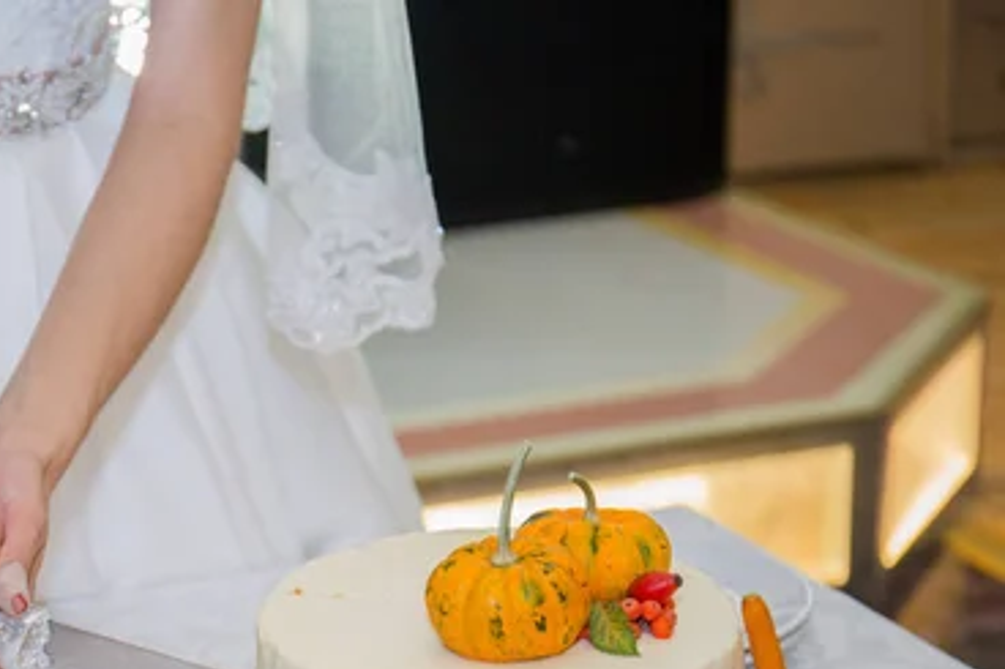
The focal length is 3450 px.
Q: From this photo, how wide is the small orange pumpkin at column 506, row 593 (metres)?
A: 0.07 meters
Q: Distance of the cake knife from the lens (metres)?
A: 1.77 meters
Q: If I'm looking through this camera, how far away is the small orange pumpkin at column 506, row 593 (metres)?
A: 1.50 meters
